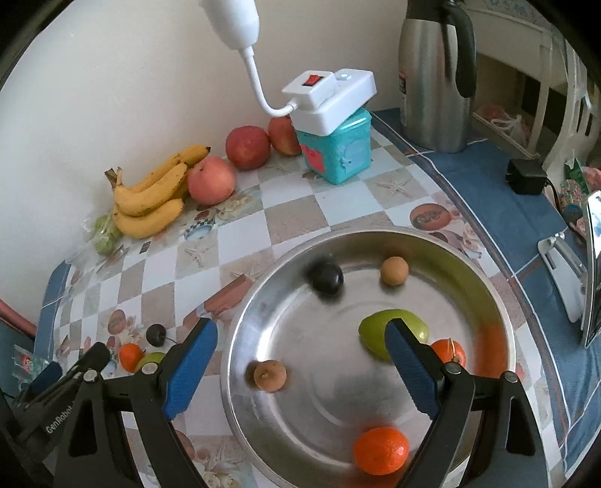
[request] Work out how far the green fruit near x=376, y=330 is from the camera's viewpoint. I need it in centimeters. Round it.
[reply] 16 cm
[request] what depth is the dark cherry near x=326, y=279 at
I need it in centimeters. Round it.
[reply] 20 cm
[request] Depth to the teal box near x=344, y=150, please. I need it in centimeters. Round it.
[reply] 24 cm
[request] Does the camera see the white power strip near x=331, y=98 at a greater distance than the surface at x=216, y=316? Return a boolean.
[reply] false
